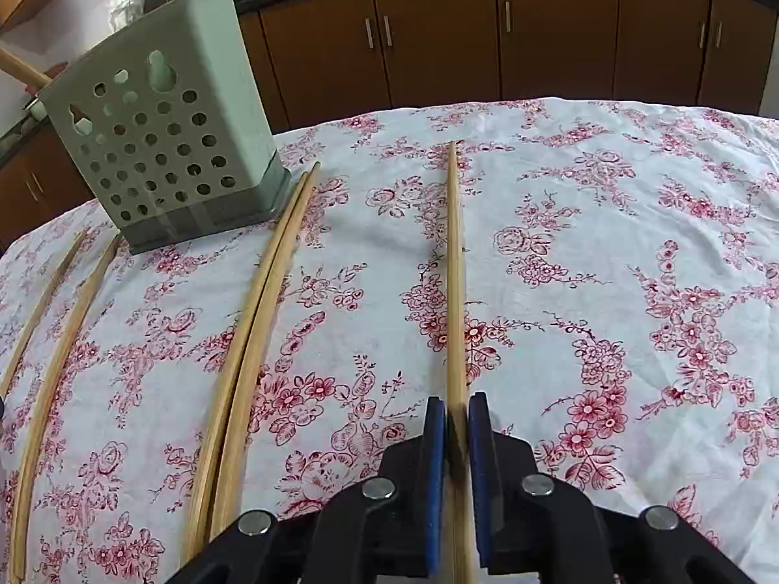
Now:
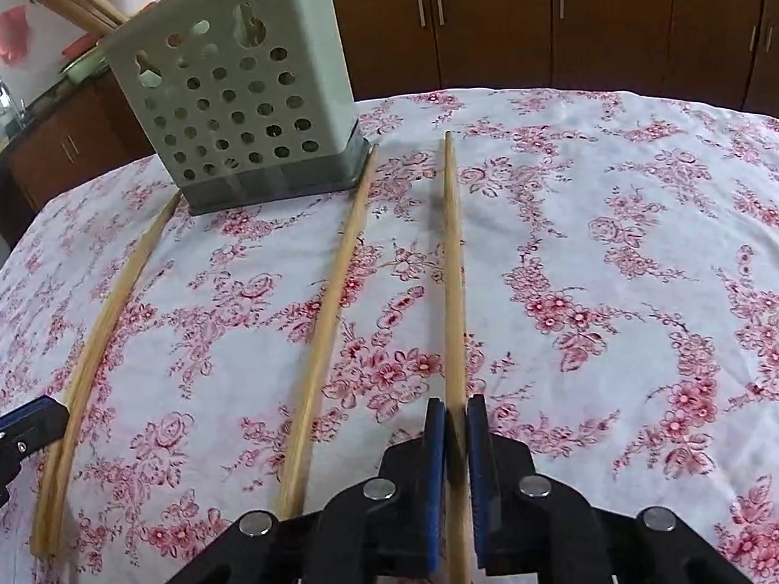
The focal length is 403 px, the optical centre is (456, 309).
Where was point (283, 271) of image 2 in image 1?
[204, 304]
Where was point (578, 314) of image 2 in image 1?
[473, 329]
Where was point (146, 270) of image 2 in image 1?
[92, 309]
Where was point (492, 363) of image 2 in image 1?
[383, 383]
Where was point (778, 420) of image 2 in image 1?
[703, 425]
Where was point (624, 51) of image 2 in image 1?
[572, 59]
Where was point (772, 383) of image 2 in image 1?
[695, 384]
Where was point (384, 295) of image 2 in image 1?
[289, 323]
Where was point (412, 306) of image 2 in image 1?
[312, 332]
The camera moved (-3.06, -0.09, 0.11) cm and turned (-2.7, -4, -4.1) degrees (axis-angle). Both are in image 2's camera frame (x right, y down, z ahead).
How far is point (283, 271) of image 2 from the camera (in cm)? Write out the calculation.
Same point in image 1: (204, 304)
Lens distortion: too large to triangulate
Depth ≈ 18.1 cm
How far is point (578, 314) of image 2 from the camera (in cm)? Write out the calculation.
Same point in image 1: (473, 329)
Lens distortion: small
Without the rotation = (473, 329) rotated by (2.7, 4, 4.1) degrees = (500, 312)
Shift in x = 500 - 578 = -78 px
Pixels from centre = 500 - 456 = 44 px
Depth = (focal length * move right - pixels from centre * move ahead) / shift = (403 * (-3.06) - 44 * 0.11) / (-78) = (-1233.18 - 4.84) / (-78) = -1238.02 / (-78) = 15.9 cm
